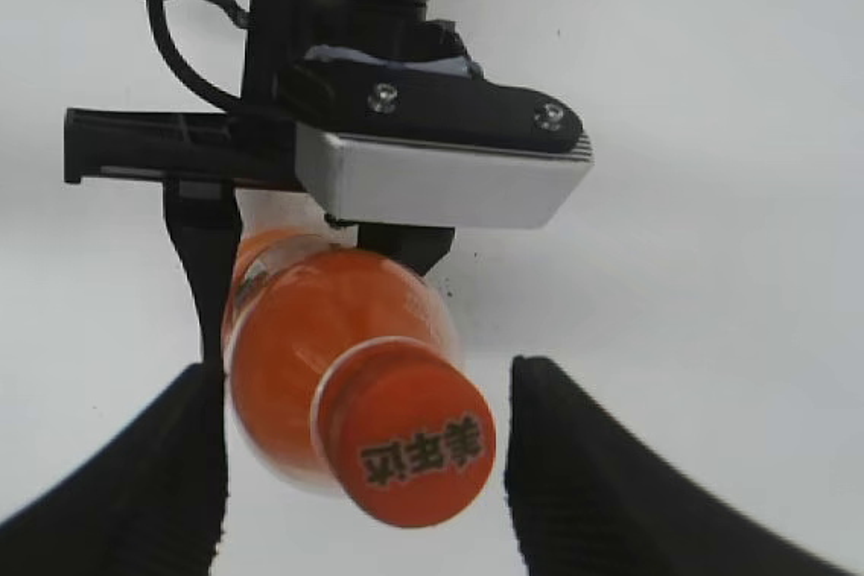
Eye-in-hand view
<question>to point at the cap @ (408, 447) how must the gripper move in left right and up down
A: 1 centimeter right / 3 centimeters up B: 1 centimeter right / 3 centimeters down</question>
<answer>B</answer>
<question>depth from camera for the cap @ (408, 447)
A: 98 centimeters B: 53 centimeters C: 29 centimeters D: 16 centimeters</question>
<answer>D</answer>
